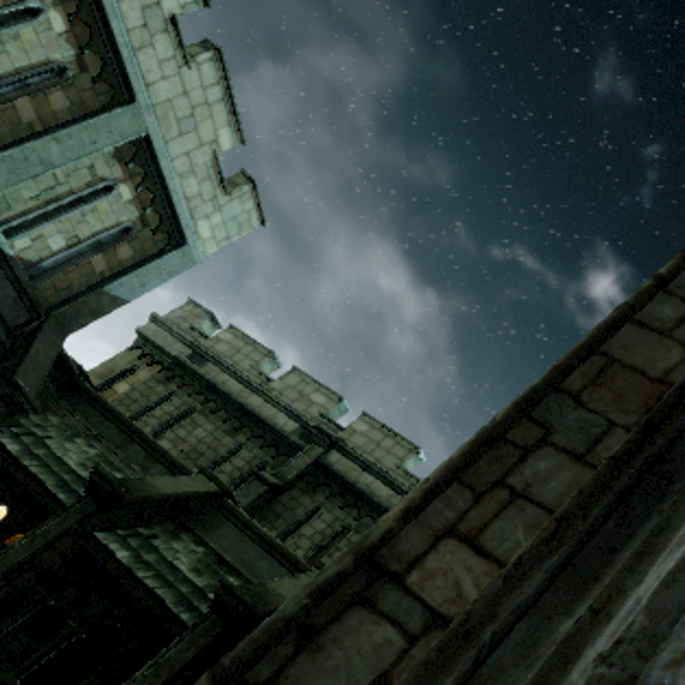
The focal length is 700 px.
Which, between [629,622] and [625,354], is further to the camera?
[625,354]

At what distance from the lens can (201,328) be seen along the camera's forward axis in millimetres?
24195

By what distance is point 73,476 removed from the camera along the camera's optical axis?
553 inches

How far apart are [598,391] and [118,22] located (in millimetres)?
14148

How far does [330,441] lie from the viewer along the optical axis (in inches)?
743

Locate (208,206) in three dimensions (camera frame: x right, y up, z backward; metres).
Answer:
(-2.91, 2.95, -17.90)

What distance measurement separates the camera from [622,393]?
10.6 ft

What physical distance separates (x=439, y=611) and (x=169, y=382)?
2051 centimetres

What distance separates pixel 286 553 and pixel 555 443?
10.8 meters

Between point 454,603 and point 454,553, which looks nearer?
point 454,603

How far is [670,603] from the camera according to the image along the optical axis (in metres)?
0.75

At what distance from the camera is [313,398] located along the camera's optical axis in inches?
813

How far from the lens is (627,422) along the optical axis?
3.08 meters

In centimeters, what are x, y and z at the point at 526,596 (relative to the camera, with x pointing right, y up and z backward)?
(26, -36, -91)

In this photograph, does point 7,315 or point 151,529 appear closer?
point 151,529

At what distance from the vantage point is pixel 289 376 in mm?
21517

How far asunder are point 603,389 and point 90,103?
14.3 metres

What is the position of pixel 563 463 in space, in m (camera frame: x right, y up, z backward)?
(0.98, -0.54, -2.95)

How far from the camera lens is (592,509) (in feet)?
3.40

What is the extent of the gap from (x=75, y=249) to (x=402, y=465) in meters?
8.79

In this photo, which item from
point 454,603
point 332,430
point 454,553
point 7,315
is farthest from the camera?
point 332,430

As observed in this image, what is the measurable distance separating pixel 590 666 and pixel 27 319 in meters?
16.9

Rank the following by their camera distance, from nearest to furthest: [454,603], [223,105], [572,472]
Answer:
[454,603] < [572,472] < [223,105]
